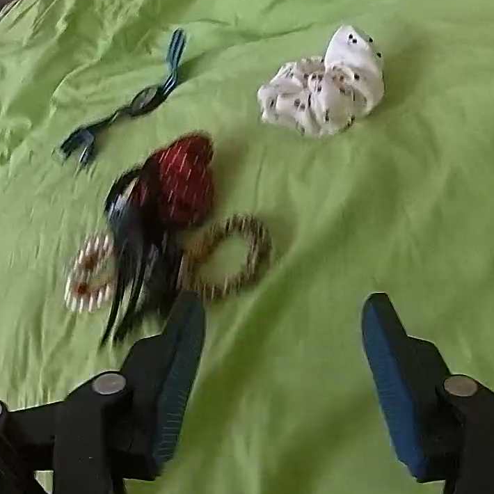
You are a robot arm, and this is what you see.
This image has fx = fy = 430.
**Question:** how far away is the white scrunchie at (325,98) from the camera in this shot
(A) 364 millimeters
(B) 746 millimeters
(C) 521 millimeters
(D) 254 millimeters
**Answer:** D

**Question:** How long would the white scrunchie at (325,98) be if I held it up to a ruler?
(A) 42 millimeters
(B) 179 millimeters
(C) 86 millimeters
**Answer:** C

